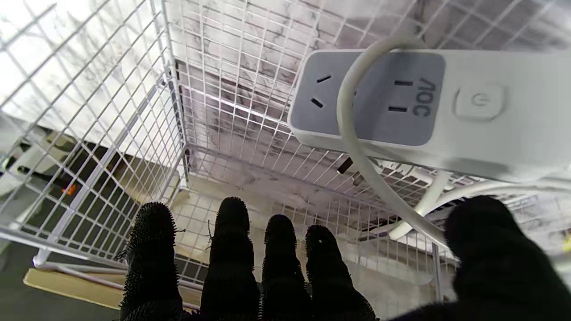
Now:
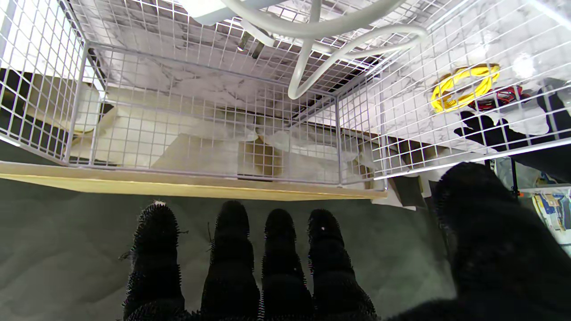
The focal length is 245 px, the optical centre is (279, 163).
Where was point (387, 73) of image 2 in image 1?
hidden
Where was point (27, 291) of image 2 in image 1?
out of view
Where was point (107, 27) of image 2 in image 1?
[208, 133]
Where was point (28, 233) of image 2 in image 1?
[72, 302]
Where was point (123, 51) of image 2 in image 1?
[215, 154]
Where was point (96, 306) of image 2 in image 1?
out of view
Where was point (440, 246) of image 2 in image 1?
out of view
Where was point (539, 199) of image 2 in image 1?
out of view
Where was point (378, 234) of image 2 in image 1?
out of view
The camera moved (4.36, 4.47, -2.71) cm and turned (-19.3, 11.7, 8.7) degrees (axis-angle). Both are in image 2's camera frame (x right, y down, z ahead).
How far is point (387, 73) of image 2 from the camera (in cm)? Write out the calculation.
In image 1: hidden, so can't triangulate
Depth by eye: about 35.6 cm
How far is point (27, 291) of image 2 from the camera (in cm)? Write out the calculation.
In image 1: out of view, so can't triangulate
Depth by eye: about 52.6 cm
